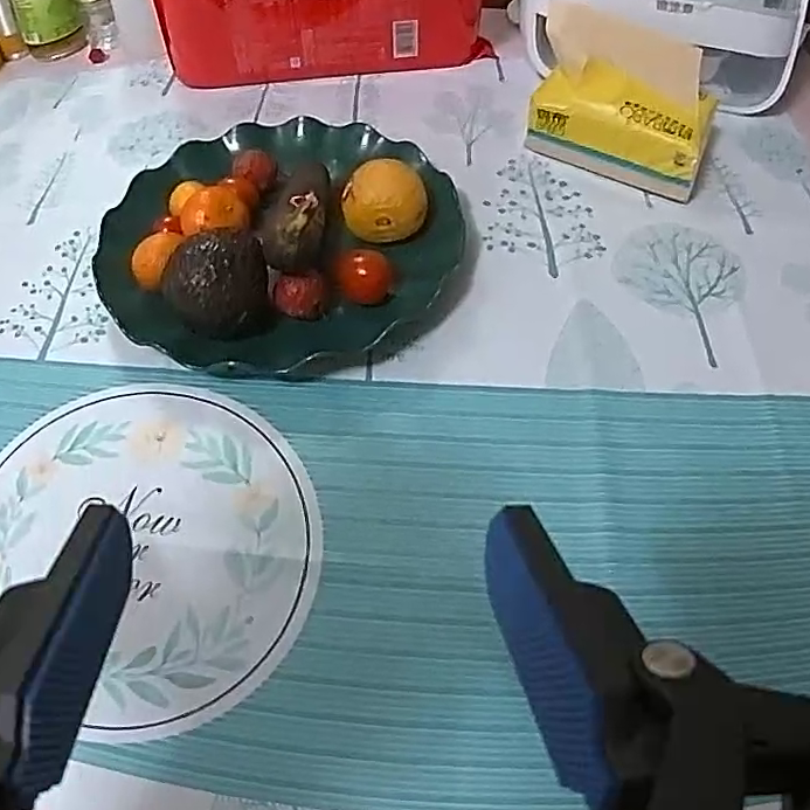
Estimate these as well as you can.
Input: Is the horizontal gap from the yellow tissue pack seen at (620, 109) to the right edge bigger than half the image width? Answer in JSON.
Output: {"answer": "no"}
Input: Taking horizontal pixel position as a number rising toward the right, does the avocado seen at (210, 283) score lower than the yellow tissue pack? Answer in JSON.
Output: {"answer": "yes"}
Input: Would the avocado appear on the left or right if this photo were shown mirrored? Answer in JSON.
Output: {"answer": "right"}
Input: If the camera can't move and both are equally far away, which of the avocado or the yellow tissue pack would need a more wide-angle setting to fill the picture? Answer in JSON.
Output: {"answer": "the yellow tissue pack"}
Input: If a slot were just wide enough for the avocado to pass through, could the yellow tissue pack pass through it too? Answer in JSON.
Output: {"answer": "no"}
